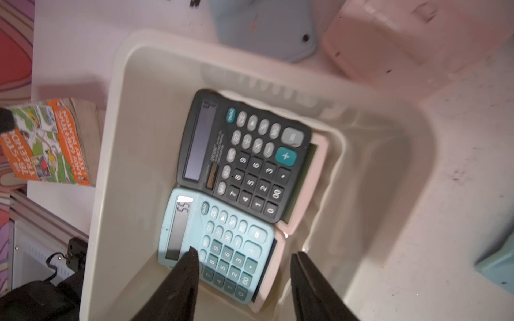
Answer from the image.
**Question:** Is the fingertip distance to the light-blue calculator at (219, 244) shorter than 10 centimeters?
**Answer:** no

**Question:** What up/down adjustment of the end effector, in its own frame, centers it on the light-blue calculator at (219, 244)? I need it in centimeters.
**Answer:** 11.8 centimeters down

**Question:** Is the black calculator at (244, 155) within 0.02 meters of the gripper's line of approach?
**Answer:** yes

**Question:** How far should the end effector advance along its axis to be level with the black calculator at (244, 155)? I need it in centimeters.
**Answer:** approx. 13.5 centimeters

